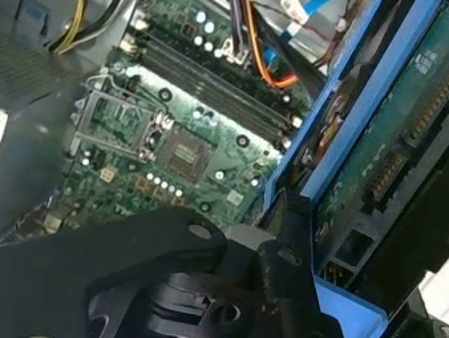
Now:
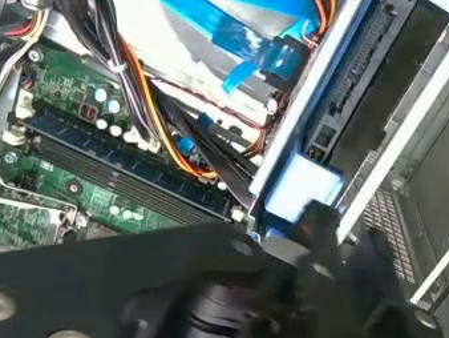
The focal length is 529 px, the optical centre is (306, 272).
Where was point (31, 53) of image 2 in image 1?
out of view
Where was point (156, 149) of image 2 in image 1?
[241, 62]
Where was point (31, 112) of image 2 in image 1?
[146, 25]
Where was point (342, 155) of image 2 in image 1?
hidden
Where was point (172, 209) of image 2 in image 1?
[242, 117]
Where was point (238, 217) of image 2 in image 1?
[297, 124]
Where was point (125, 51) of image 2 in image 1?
out of view
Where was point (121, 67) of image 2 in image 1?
out of view
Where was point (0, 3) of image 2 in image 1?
out of view
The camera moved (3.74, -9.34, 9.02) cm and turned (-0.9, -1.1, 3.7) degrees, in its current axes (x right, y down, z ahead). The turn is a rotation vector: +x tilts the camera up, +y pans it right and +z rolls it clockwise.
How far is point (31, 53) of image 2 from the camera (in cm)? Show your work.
In image 1: out of view, so can't triangulate
Estimated depth ≈ 31.0 cm
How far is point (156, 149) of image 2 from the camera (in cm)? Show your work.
In image 1: (241, 62)
Lens distortion: small
Corrected for the turn = (241, 62) rotated by (0.9, 1.1, -3.7) degrees = (237, 57)
Shift in y = 57 − 149 = -92 px
Pixels from centre = 57 − 272 = -215 px
Depth = (focal length × move down − pixels from centre × move ahead) ÷ shift = (529 × (-9.34) − (-215) × 9.02) ÷ (-92) = (-4940.86 − (-1939.3)) ÷ (-92) = -3001.56 ÷ (-92) = 32.6 cm
